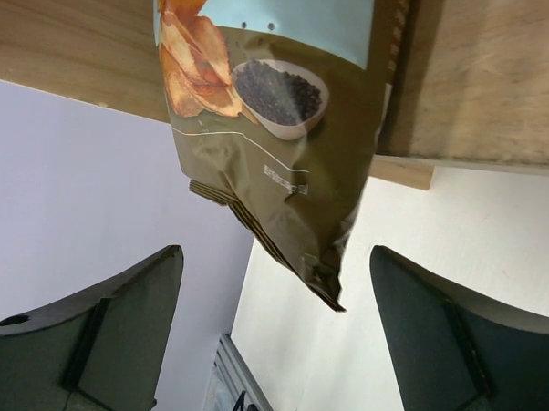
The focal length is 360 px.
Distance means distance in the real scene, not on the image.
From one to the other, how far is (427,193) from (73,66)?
339 millimetres

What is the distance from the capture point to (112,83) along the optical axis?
23.7cm

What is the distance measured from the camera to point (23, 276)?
0.628 meters

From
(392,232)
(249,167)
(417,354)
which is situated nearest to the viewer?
(417,354)

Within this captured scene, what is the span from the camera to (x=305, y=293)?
55.3 centimetres

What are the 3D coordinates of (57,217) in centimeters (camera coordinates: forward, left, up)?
(62.9, 38.2, -2.1)

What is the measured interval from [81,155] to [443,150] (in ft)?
2.106

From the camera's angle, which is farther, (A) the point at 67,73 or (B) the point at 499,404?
(A) the point at 67,73

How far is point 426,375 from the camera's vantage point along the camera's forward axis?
94 millimetres

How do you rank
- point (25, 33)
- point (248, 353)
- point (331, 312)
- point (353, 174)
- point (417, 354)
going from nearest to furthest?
point (417, 354) → point (353, 174) → point (25, 33) → point (331, 312) → point (248, 353)

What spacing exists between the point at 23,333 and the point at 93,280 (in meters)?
0.696

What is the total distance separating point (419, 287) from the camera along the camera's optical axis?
0.099 m

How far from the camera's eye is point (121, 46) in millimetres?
236

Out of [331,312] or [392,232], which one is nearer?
[392,232]

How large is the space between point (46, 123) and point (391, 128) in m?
0.625

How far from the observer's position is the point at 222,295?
80.3 centimetres

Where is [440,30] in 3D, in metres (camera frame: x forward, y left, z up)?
(0.129, -0.061, 0.064)

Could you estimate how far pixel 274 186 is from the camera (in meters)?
0.138

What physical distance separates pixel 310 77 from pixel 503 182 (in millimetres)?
275

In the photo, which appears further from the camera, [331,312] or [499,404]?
[331,312]

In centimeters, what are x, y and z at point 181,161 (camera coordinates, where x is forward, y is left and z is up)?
(23.0, 5.9, 2.8)

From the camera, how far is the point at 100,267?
67.8 centimetres

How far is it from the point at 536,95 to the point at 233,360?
74.8 cm
